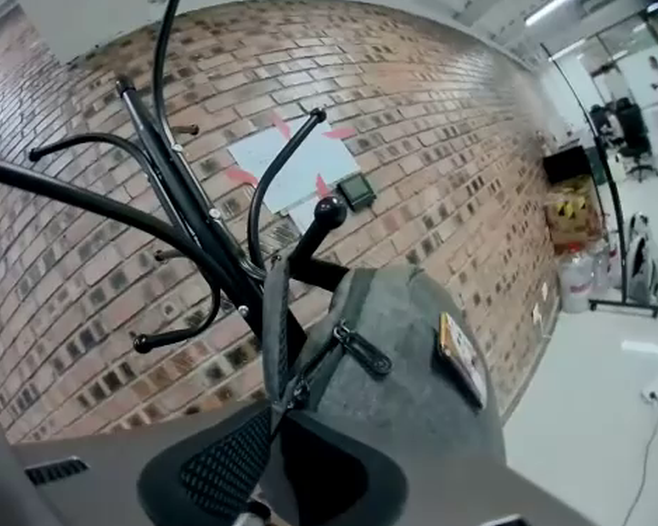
| pixel <298, 138> depth (cm) | 23.8 |
| dist pixel <121, 150> to pixel <357, 232> (cm) | 64.9 |
| which nearer pixel <357, 232> vs pixel <472, 314> | pixel <357, 232> |
| pixel <121, 150> z distance from camera (cm) | 35.6 |
| pixel <279, 117> depth (from camera) (cm) | 52.3 |
| lens-to-pixel <435, 149> distance (cm) | 75.9 |
